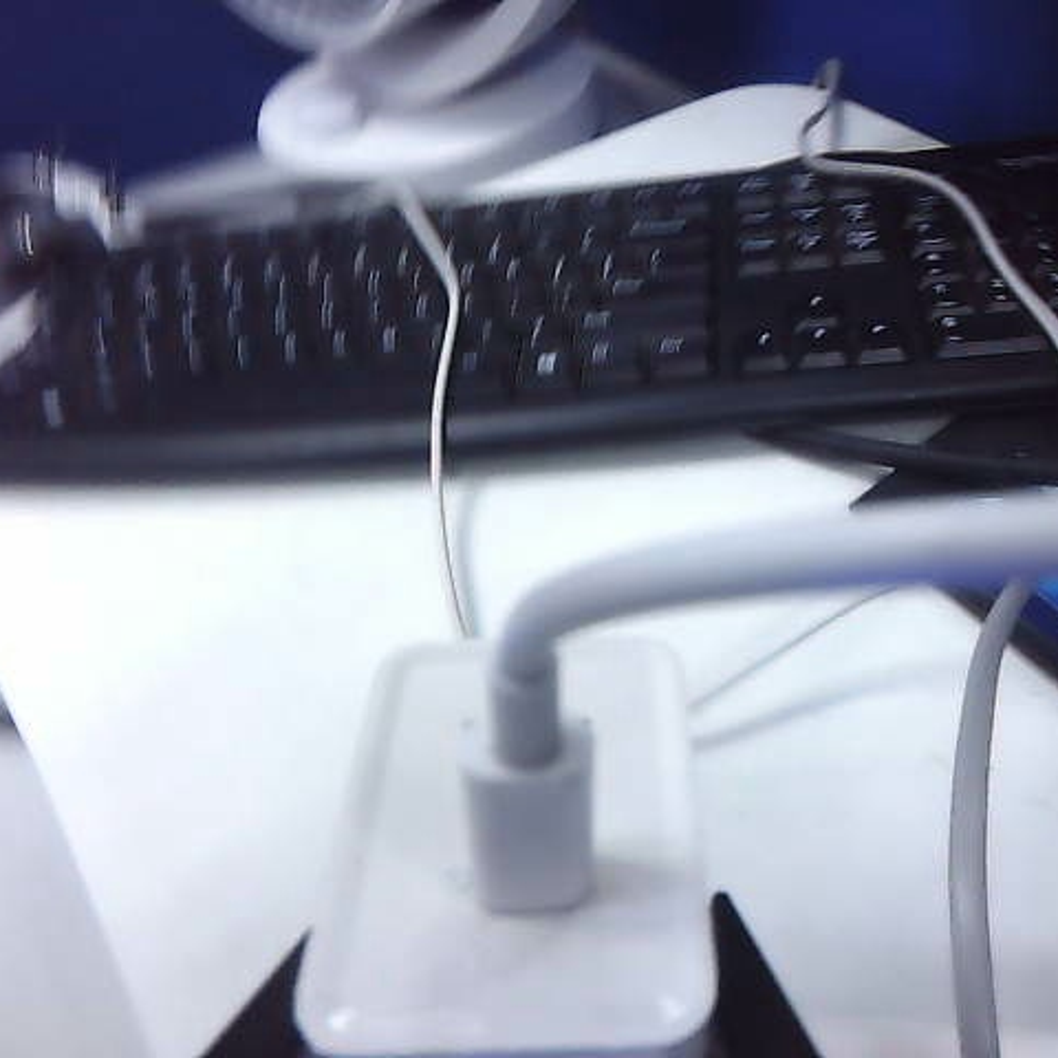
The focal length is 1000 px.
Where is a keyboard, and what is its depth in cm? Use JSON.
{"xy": [779, 296], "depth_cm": 35.4}
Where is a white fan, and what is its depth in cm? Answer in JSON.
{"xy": [446, 93], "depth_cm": 54.9}
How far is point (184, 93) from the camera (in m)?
0.619
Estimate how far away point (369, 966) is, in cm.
7.9
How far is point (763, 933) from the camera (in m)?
0.232
